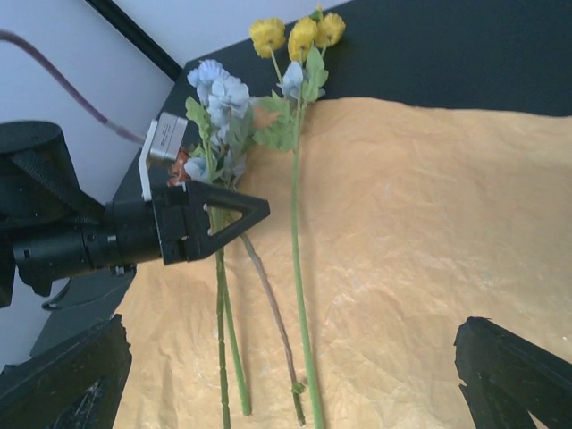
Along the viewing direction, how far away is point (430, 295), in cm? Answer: 28.1 centimeters.
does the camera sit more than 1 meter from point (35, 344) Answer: No.
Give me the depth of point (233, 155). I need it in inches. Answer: 18.4 inches.
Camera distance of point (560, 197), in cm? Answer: 25.7 centimeters.
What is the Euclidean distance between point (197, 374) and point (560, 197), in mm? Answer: 372 millimeters.
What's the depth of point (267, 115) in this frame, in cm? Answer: 50.4 centimeters.
